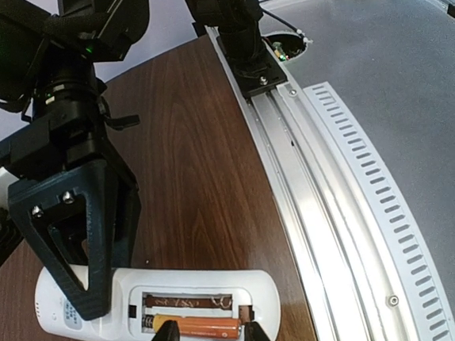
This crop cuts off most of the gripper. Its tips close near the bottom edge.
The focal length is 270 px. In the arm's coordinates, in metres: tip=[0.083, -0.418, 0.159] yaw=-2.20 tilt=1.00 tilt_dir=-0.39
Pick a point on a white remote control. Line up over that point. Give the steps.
White remote control: at (263, 291)
Going straight down, the gripper lands at: (225, 333)
Error right in the picture: about 0.015 m
Error up in the picture: about 0.020 m
Picture right, in the arm's axes = (cos(yaw), sin(yaw)) = (cos(-2.20), sin(-2.20)) = (-0.589, -0.808)
Picture up, in the arm's axes = (-sin(yaw), cos(yaw)) = (0.808, -0.589)
Move = error right * picture right + error up * picture up = 0.015 * (-0.589, -0.808) + 0.020 * (0.808, -0.589) = (0.007, -0.024) m
New position = tip + move = (0.083, -0.418) + (0.007, -0.024) = (0.090, -0.442) m
Distance to move = sqrt(0.007^2 + (-0.024)^2) = 0.025 m
Lined up already (within 0.02 m)? 0.025 >= 0.02, so no
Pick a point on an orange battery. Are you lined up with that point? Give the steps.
Orange battery: at (201, 325)
Going straight down, the gripper lands at: (225, 333)
Error right in the picture: about -0.012 m
Error up in the picture: about 0.004 m
Picture right, in the arm's axes = (cos(yaw), sin(yaw)) = (cos(-2.20), sin(-2.20)) = (-0.589, -0.808)
Picture up, in the arm's axes = (-sin(yaw), cos(yaw)) = (0.808, -0.589)
Move = error right * picture right + error up * picture up = -0.012 * (-0.589, -0.808) + 0.004 * (0.808, -0.589) = (0.010, 0.007) m
New position = tip + move = (0.083, -0.418) + (0.010, 0.007) = (0.093, -0.411) m
Distance to move = sqrt(0.010^2 + 0.007^2) = 0.012 m
Lined up (within 0.02 m)? 0.012 < 0.02, so yes
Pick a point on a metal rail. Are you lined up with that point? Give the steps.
Metal rail: at (296, 155)
Going straight down, the gripper lands at: (225, 333)
Error right in the picture: about 0.048 m
Error up in the picture: about 0.184 m
Picture right, in the arm's axes = (cos(yaw), sin(yaw)) = (cos(-2.20), sin(-2.20)) = (-0.589, -0.808)
Picture up, in the arm's axes = (-sin(yaw), cos(yaw)) = (0.808, -0.589)
Move = error right * picture right + error up * picture up = 0.048 * (-0.589, -0.808) + 0.184 * (0.808, -0.589) = (0.120, -0.147) m
New position = tip + move = (0.083, -0.418) + (0.120, -0.147) = (0.203, -0.565) m
Distance to move = sqrt(0.120^2 + (-0.147)^2) = 0.190 m
Lined up (within 0.02 m)? 0.190 >= 0.02, so no
